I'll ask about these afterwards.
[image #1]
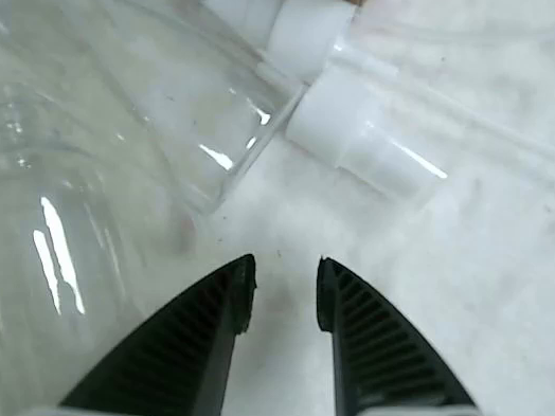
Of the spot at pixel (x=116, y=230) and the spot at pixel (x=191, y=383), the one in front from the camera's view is the spot at pixel (x=191, y=383).
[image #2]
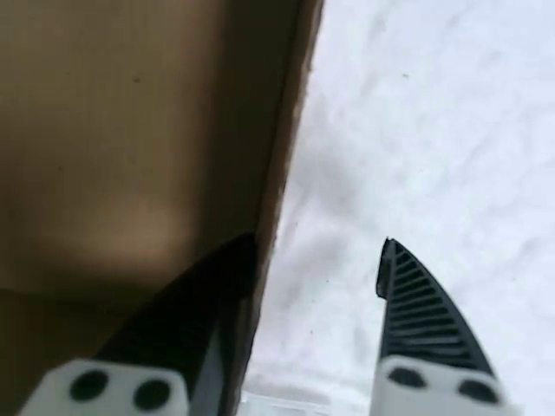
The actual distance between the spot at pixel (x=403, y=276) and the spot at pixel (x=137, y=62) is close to ten centimetres.
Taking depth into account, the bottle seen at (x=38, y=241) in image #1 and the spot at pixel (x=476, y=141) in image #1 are fourteen centimetres apart.
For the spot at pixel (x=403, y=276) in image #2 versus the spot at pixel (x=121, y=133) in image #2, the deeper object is the spot at pixel (x=121, y=133) in image #2.
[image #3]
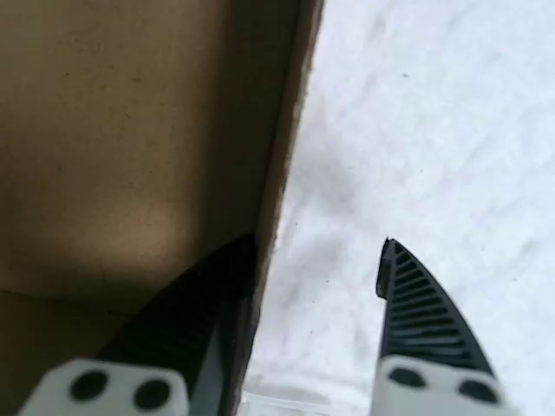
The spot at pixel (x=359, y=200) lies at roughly thirteen centimetres from the camera.
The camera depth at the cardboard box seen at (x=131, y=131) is thirteen centimetres.
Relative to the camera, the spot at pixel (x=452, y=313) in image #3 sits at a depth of ten centimetres.
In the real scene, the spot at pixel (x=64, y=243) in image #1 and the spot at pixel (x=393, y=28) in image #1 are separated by twelve centimetres, point to point.
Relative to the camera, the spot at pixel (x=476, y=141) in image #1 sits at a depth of fourteen centimetres.
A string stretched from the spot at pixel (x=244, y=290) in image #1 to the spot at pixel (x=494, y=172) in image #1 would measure eight centimetres.
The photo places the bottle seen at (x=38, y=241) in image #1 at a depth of fifteen centimetres.
